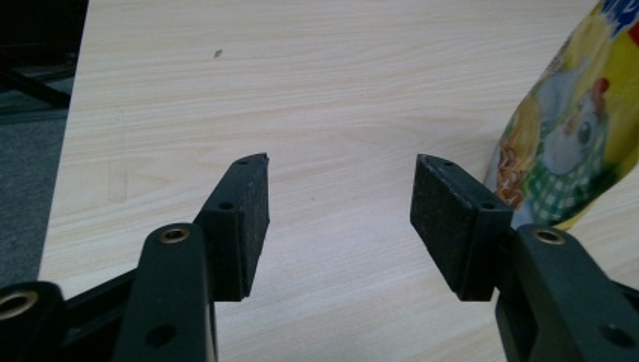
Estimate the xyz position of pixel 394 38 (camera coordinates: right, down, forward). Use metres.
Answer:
(0.083, -0.153, 0.351)

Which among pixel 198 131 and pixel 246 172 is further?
pixel 198 131

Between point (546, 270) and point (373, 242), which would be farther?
point (373, 242)

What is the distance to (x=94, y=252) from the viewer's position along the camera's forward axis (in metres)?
0.157

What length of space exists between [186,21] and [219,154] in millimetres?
195

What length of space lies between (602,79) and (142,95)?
0.873ft

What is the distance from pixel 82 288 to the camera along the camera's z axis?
0.145 metres

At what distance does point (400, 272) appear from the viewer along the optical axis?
0.168m

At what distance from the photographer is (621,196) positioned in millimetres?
224

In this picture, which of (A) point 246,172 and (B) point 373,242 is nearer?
(A) point 246,172

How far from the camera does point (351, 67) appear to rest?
0.300 m

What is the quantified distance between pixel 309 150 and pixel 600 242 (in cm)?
18.8

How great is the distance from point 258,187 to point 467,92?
0.260 m

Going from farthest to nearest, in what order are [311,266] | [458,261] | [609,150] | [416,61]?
[416,61], [311,266], [609,150], [458,261]

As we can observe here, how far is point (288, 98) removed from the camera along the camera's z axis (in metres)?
0.256

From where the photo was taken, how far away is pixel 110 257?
0.513 feet

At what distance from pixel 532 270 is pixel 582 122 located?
0.331 ft

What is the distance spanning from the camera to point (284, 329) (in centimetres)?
14.3

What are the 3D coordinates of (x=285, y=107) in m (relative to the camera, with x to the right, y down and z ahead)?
(-0.024, -0.055, 0.249)

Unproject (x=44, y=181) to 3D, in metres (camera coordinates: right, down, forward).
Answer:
(-0.791, 0.003, 0.937)

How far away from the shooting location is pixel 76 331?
0.064 m

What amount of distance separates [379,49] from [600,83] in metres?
0.233

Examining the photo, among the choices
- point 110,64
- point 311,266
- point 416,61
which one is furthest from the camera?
point 416,61
